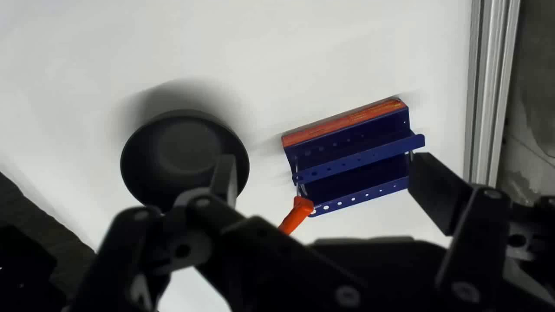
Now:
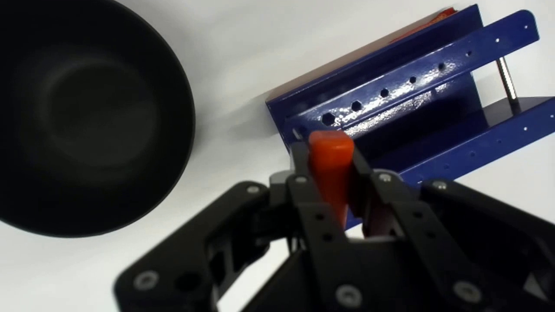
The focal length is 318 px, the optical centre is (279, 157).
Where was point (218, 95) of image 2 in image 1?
[254, 132]
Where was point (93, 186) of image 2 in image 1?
[179, 181]
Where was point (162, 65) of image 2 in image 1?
[225, 127]
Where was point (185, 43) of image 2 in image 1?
[235, 102]
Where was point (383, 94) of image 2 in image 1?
[351, 158]
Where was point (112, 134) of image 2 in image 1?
[189, 152]
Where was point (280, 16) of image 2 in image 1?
[298, 89]
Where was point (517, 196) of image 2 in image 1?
hidden
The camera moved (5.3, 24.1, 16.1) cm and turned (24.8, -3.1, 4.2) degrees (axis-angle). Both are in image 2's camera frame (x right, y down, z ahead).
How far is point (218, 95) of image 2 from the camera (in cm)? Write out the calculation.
Same point in image 1: (254, 132)
Lens distortion: small
Corrected for the turn = (254, 132) rotated by (-24.8, 3.1, -4.2) degrees = (274, 276)
Shift in y = 276 - 95 = 181 px
Pixels from centre = 276 - 157 = 119 px
Depth = (focal length * move down - pixels from centre * move ahead) / shift = (318 * 24.1 - 119 * 16.1) / 181 = (7663.8 - 1915.9) / 181 = 5747.9 / 181 = 31.8 cm
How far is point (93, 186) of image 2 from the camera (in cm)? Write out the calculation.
Same point in image 1: (179, 181)
Lens distortion: small
Corrected for the turn = (179, 181) rotated by (-24.8, 3.1, -4.2) degrees = (193, 340)
Shift in y = 340 - 186 = 154 px
Pixels from centre = 340 - 157 = 183 px
Depth = (focal length * move down - pixels from centre * move ahead) / shift = (318 * 24.1 - 183 * 16.1) / 154 = (7663.8 - 2946.3) / 154 = 4717.5 / 154 = 30.6 cm
